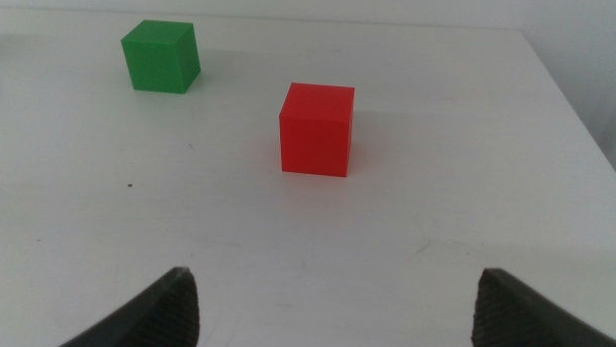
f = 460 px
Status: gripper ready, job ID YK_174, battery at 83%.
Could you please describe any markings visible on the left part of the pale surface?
There are a few small dark specks on it.

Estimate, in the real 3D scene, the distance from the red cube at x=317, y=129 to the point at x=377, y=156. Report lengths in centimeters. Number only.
7.7

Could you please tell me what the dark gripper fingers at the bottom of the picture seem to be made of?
They seem to be made of black plastic or rubber.

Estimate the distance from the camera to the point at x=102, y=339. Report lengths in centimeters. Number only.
7.9

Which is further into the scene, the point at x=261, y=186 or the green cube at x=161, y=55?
green cube at x=161, y=55

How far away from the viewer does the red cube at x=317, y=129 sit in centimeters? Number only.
32.9

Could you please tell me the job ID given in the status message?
The job ID is YK_174.

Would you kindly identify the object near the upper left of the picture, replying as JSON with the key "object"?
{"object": "green cube"}

